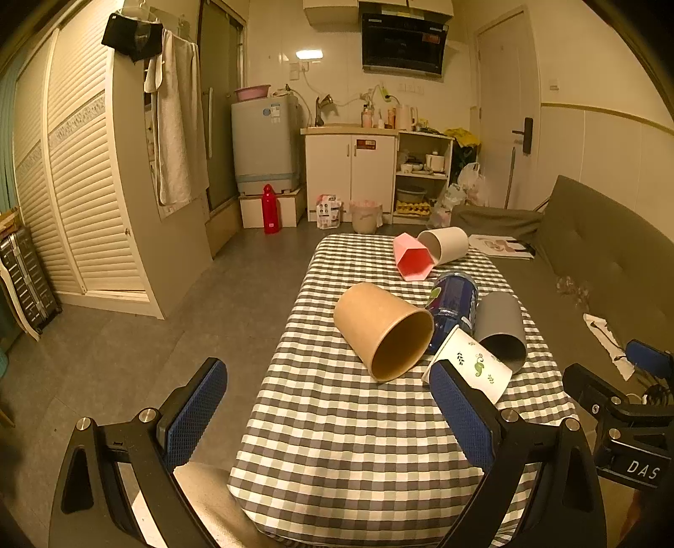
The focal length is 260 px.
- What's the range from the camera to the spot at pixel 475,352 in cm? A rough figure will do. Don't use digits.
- twenty-two centimetres
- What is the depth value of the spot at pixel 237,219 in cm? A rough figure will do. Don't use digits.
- two hundred two centimetres
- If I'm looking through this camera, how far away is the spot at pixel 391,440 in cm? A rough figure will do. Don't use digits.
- twenty-one centimetres
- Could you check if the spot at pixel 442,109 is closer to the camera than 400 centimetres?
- yes
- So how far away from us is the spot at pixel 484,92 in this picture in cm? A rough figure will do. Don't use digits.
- one hundred forty-five centimetres
